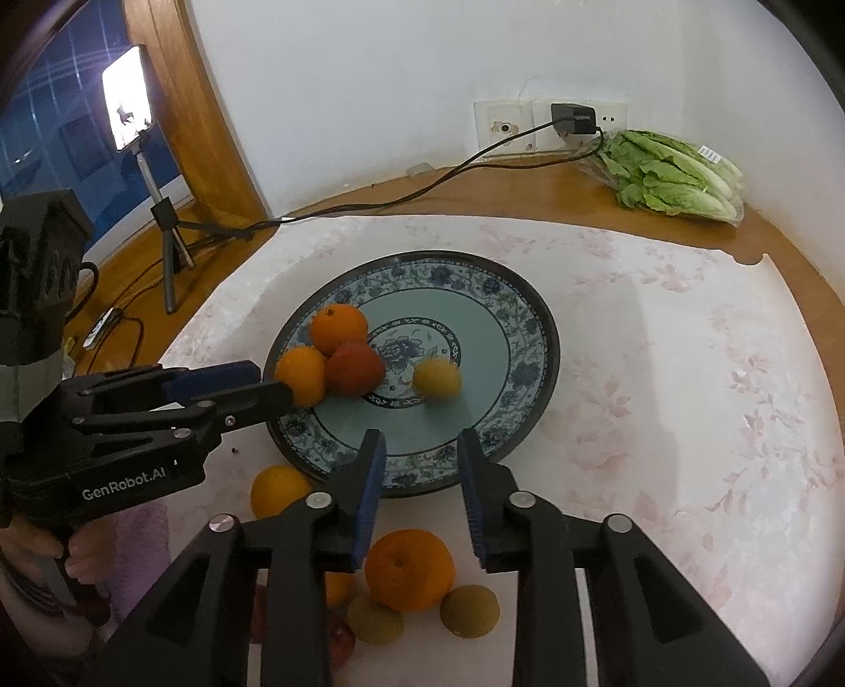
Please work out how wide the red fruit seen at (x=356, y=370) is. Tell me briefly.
2.9 centimeters or so.
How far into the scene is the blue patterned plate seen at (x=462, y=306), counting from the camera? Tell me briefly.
The depth is 21.1 centimeters.
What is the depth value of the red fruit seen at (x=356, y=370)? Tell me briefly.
Its depth is about 16.7 centimeters.
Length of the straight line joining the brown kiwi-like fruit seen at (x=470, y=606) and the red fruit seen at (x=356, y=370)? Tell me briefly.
Estimated: 12.4 centimeters.
